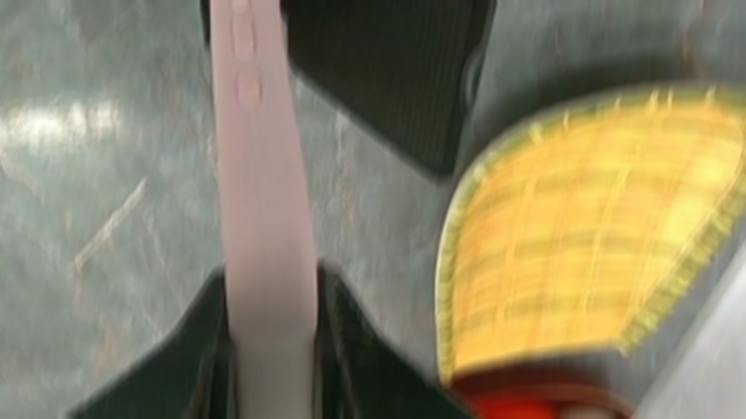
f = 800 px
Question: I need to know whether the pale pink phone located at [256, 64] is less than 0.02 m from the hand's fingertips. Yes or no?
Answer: no

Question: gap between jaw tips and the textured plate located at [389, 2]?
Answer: 0.08 m

